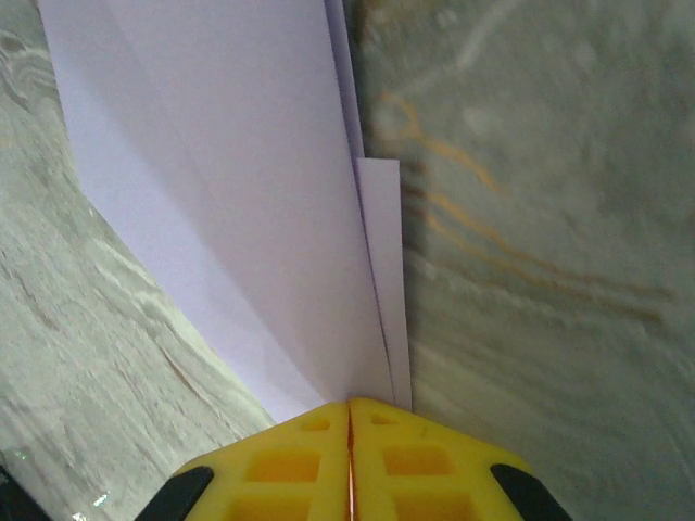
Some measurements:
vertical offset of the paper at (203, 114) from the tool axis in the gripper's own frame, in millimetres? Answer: For the arm to point straight at the paper at (203, 114), its up/down shift in the gripper's frame is 62 mm up.
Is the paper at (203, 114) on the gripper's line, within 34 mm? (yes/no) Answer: no
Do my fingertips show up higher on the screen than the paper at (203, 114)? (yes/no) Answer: No.
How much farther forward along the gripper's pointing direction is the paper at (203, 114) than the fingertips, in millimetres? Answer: Ignoring sideways offset, the paper at (203, 114) is ahead of the fingertips along the tool axis by 27 mm.
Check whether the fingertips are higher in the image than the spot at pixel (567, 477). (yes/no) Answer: Yes.
